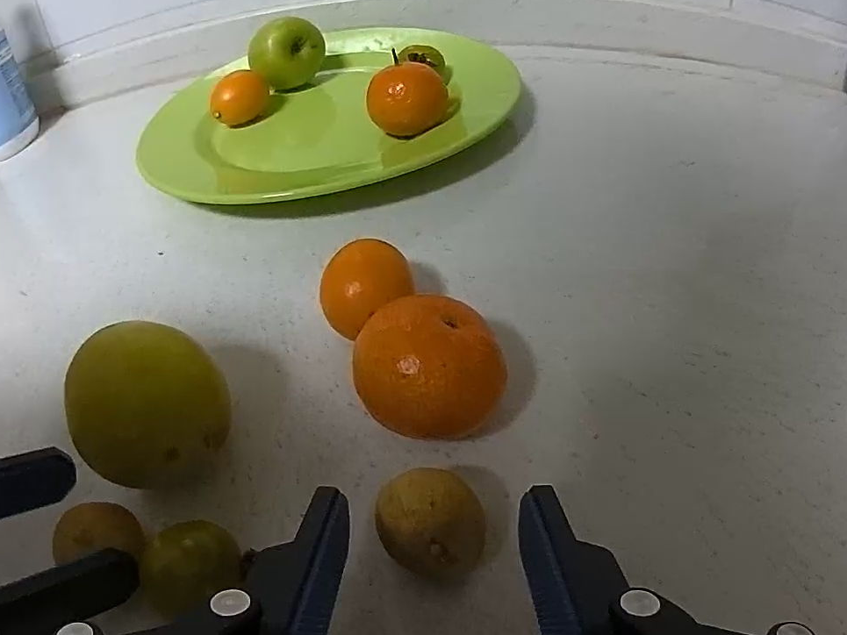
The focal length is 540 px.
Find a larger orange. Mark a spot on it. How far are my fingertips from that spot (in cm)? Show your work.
Where the fingertips would meet: pixel (437, 502), depth ~ 12.9 cm
Larger orange: pixel (427, 363), depth ~ 13.6 cm
Forward = object depth - fingertip depth = 13.6 - 12.9 = 0.7 cm
Right of the fingertips ~ -0.2 cm
Down from the fingertips ~ -3.4 cm
Distance = sqrt(forward**2 + right**2 + down**2) = sqrt(0.7**2 + (-0.2)**2 + (-3.4)**2) = 3.5 cm
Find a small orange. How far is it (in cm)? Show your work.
Pixel: (369, 272)
Edges: (323, 312), (400, 252)
Apparent span = sqrt((400 - 323)**2 + (312 - 252)**2) = 98 px
True span ~ 3.1 cm
Distance = focal length * true span / apparent span = 540 * 3.1 / 98 = 17.1 cm
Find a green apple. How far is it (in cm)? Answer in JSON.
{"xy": [286, 50], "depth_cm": 28.7}
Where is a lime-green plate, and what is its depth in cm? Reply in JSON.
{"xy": [316, 141], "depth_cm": 26.8}
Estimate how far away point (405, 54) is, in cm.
27.8
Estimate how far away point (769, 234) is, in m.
0.212
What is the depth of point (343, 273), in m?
0.169
